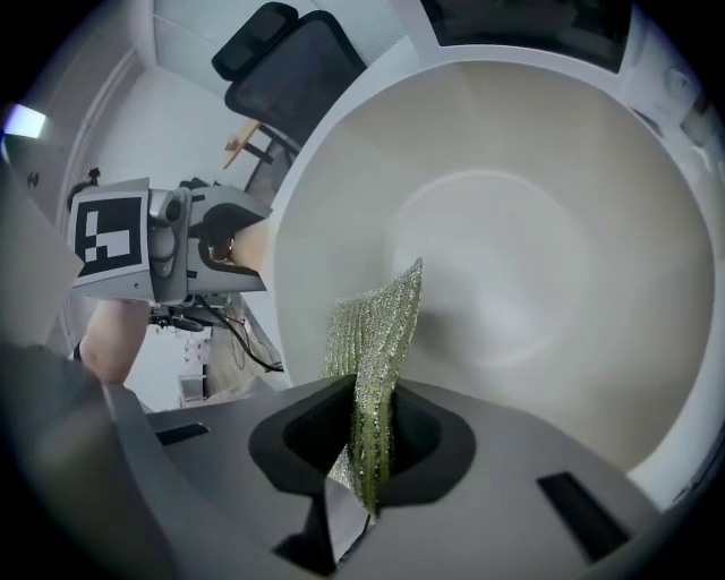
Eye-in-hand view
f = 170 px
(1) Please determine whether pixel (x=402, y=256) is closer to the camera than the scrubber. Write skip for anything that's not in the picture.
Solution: Nope
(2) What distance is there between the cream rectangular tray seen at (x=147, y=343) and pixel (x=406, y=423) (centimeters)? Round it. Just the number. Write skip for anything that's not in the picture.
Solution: skip
